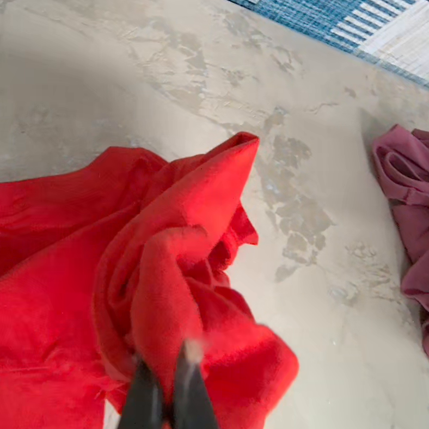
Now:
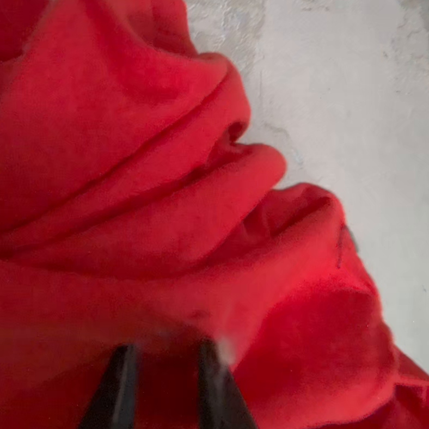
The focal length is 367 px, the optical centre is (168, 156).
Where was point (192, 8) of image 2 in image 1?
hidden
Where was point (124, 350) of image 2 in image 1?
moved
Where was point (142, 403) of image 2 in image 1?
moved
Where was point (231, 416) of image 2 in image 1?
on the gripper
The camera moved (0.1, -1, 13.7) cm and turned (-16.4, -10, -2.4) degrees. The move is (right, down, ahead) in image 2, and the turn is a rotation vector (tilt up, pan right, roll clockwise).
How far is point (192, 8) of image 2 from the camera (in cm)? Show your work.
Same point in image 1: hidden, so can't triangulate
Estimated depth ≈ 20.1 cm
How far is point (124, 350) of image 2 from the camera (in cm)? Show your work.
Same point in image 1: it moved, so can't triangulate
Estimated depth ≈ 8.8 cm
